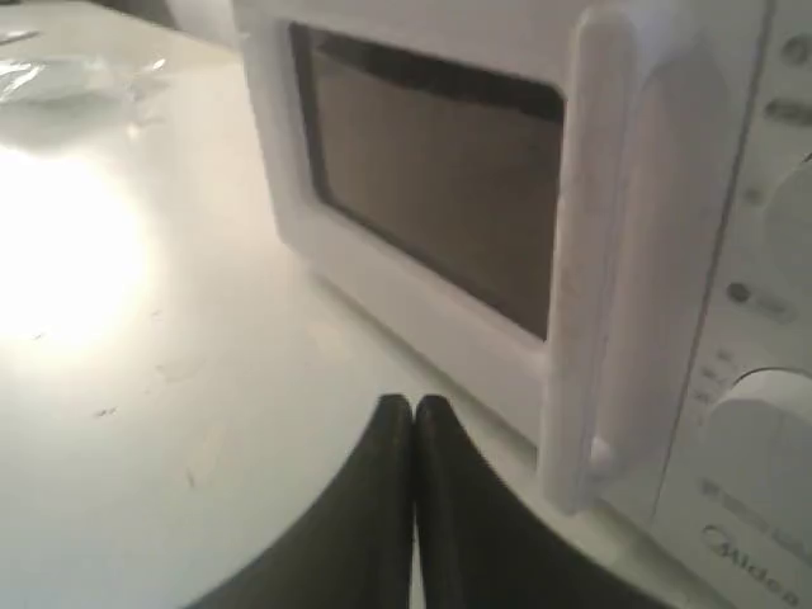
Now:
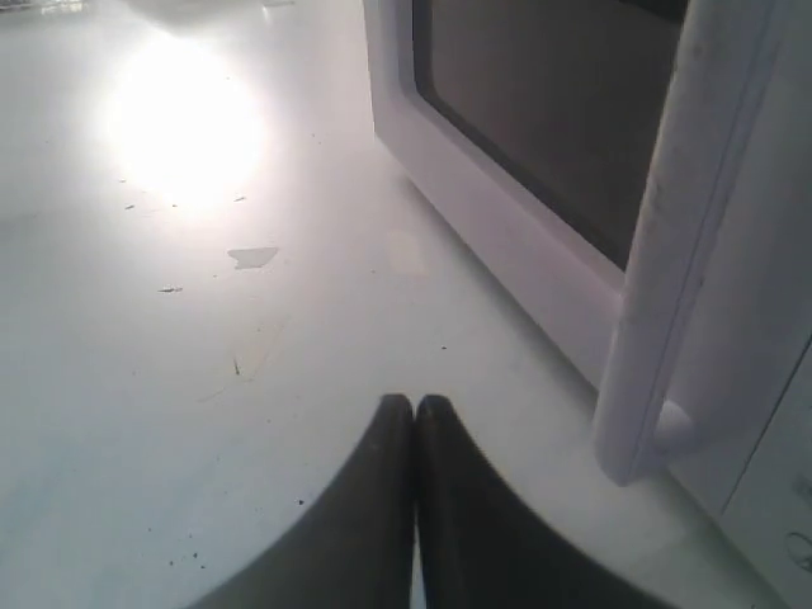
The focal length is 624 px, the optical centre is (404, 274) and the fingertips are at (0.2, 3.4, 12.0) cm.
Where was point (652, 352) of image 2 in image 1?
[580, 398]
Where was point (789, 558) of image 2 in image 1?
[709, 549]
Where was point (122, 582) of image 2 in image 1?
out of view
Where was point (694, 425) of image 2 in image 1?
[615, 452]
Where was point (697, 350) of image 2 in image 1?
[608, 391]
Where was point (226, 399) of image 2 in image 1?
[188, 508]
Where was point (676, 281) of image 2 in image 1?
[590, 341]
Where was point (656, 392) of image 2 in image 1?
[588, 429]
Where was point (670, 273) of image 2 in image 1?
[585, 336]
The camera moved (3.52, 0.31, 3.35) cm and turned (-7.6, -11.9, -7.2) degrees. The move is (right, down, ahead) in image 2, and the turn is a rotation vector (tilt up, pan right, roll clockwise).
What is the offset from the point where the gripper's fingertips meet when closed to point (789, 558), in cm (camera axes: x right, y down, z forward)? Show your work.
Same point in image 1: (709, 549)
Lens distortion: small
With the camera's turn undone = (709, 549) rotated by (7.6, 11.9, 7.2) degrees = (830, 529)
Parallax in x = 830 - 789 = 41 px
Pixels from centre = 830 - 404 = 426 px
Depth = (focal length * move right - pixels from centre * move ahead) / parallax = (624 * 3.52 - 426 * 3.35) / 41 = (2196.48 - 1427.1) / 41 = 769.38 / 41 = 18.8 cm
Right of the camera = (x - centre x) * depth / focal length = (789 - 404) * 18.8 / 624 = 11.6 cm
Down from the camera = (y - centre y) * depth / focal length = (558 - 274) * 18.8 / 624 = 8.6 cm
From the fingertips = (right, down, depth) - fingertips = (11.6, 8.6, 18.8) - (0.2, 3.4, 12.0) = (11.4, 5.2, 6.8) cm
Between the fingers? no
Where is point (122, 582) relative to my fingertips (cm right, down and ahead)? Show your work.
Same point in image 1: out of view, so can't triangulate
Depth: about 22.8 cm
Right of the camera: about -10.2 cm
Down from the camera: about 11.1 cm
From the fingertips = (right, down, depth) - fingertips = (-10.2, 11.1, 22.8) - (0.2, 3.4, 12.0) = (-10.4, 7.7, 10.8) cm
Between the fingers? no
